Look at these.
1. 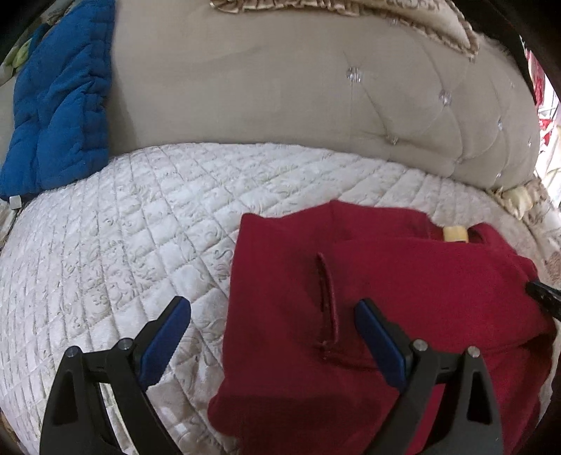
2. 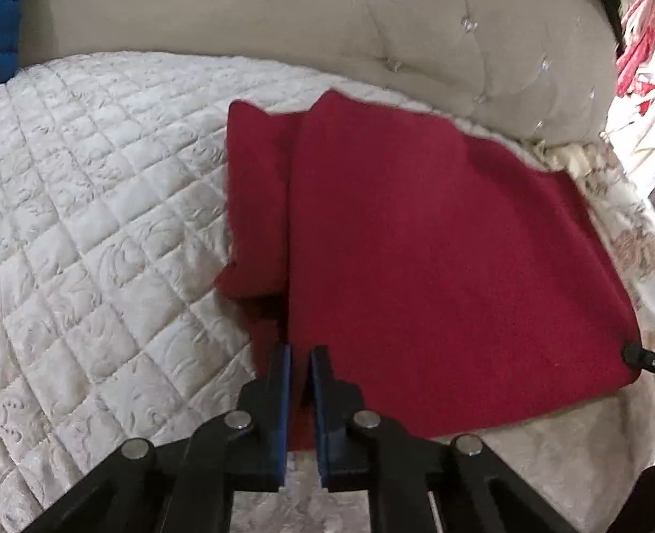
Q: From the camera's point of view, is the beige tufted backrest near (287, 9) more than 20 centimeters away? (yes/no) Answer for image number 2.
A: yes
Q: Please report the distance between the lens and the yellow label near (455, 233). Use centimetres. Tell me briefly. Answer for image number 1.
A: I'd say 17.4 centimeters.
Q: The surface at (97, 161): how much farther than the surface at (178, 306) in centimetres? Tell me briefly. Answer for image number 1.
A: Estimated 17.9 centimeters.
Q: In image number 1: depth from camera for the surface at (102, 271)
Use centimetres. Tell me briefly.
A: The surface at (102, 271) sits about 16.0 centimeters away.
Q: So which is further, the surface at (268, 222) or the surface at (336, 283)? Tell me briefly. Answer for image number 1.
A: The surface at (268, 222) is the more distant one.
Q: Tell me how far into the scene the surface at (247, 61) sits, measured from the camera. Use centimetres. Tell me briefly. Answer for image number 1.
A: Approximately 24.0 centimeters.
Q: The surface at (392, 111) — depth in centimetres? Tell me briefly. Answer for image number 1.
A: It's 24.3 centimeters away.
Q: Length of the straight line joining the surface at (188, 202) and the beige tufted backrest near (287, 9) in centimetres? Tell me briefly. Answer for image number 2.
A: Around 30.2 centimeters.
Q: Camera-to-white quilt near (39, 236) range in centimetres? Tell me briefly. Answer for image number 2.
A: It's roughly 14.3 centimeters from the lens.
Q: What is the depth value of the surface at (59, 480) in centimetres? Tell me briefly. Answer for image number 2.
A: Maybe 8.4 centimeters.
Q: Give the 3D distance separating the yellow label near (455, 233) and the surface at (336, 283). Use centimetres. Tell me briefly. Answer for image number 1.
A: Around 17.6 centimeters.
